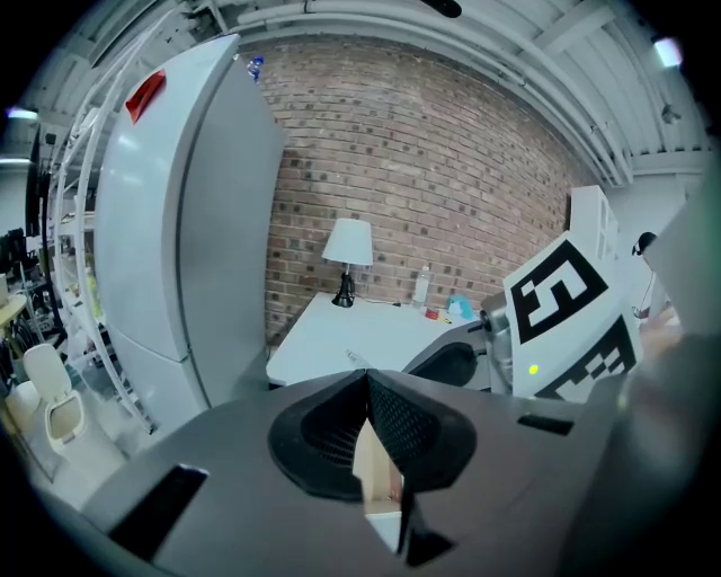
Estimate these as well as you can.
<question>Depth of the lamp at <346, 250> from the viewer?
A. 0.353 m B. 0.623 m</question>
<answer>B</answer>
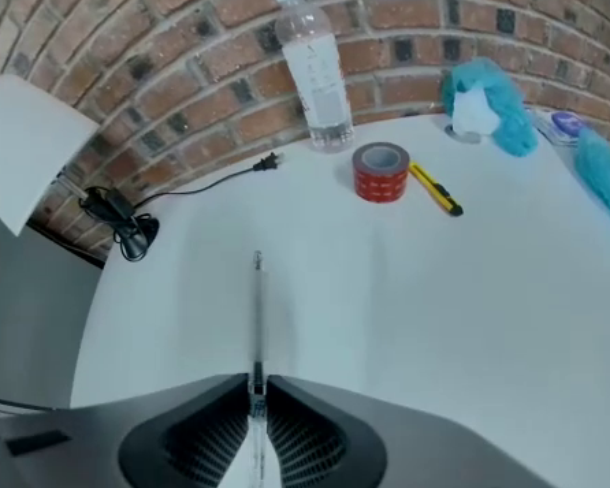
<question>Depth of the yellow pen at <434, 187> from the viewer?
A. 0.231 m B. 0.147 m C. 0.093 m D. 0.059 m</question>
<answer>A</answer>
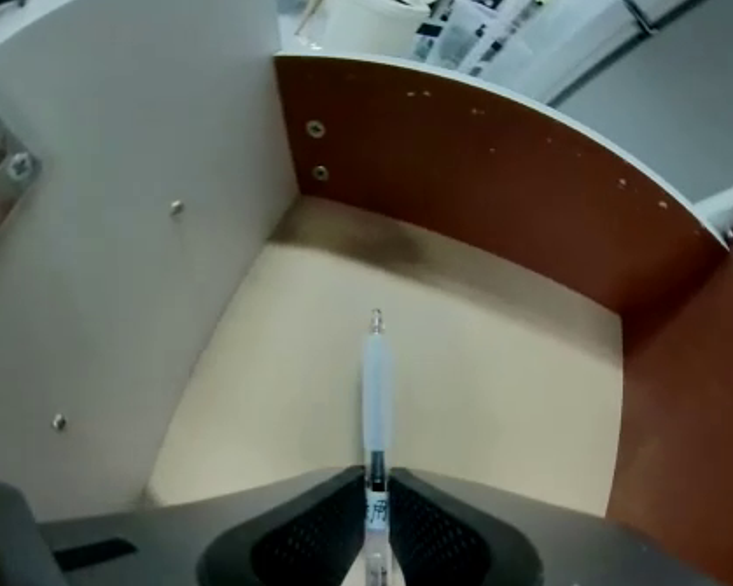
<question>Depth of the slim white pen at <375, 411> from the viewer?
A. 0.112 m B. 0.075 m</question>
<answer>A</answer>
